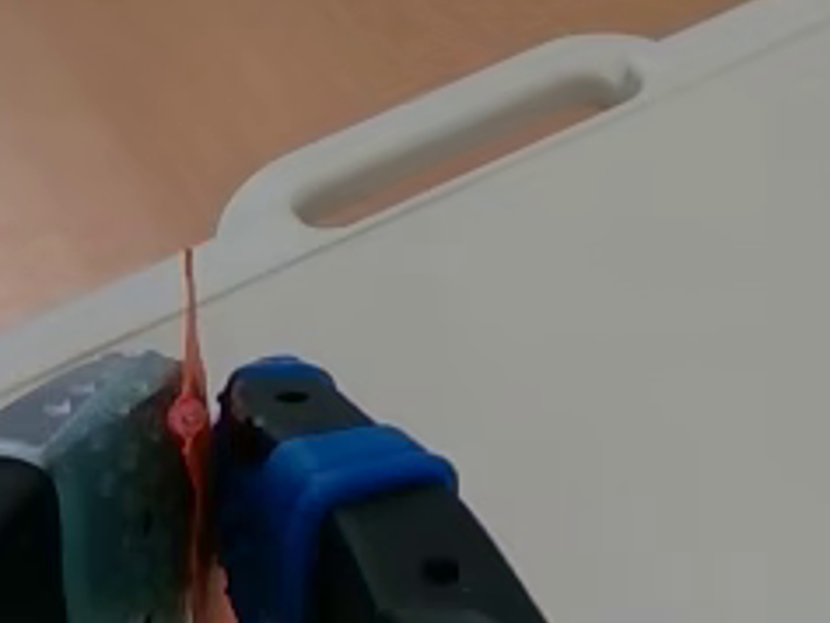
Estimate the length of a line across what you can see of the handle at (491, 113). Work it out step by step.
Real size ≈ 13.0 cm
Edge pixels: (218, 235), (653, 42)
Size in pixels = √((653 − 218)² + (235 − 42)²) = 476 px
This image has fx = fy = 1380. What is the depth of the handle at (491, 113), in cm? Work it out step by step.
Distance from the camera = focal length × real size ÷ size in pixels = 1380 × 13.0 ÷ 476 = 37.7 cm
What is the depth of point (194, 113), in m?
0.70
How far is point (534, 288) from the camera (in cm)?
33.2
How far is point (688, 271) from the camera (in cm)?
32.9
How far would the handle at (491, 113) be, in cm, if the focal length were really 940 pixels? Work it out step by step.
Distance from the camera = focal length × real size ÷ size in pixels = 940 × 13.0 ÷ 476 = 25.7 cm
